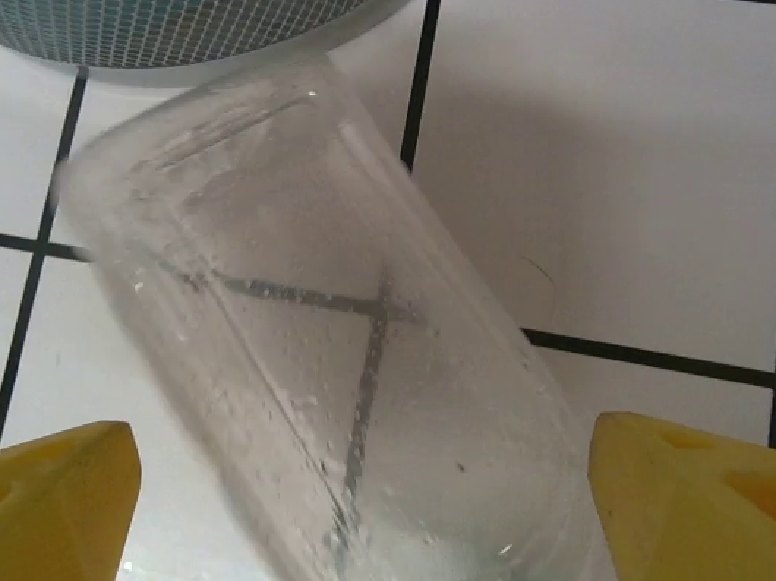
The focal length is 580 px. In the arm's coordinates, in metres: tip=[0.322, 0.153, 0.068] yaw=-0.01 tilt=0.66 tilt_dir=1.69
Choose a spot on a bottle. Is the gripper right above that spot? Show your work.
Bottle: pixel (379, 419)
Going straight down, the gripper lands at: (382, 411)
Gap right in the picture ≈ -0.001 m
Gap up in the picture ≈ -0.002 m
Picture right, in the arm's axes = (cos(yaw), sin(yaw)) = (cos(-0.01), sin(-0.01)) = (1.000, -0.010)
Picture up, in the arm's axes = (-sin(yaw), cos(yaw)) = (0.010, 1.000)
Move = gap right · picture right + gap up · picture up = -0.001 · (1.000, -0.010) + (-0.002) · (0.010, 1.000) = (-0.001, -0.002) m
New position = tip + move = (0.322, 0.153) + (-0.001, -0.002) = (0.321, 0.151) m
Length of the move = √((-0.001)² + (-0.002)²) = 0.002 m
Lined up (within 0.02 m)? 0.002 < 0.02, so yes
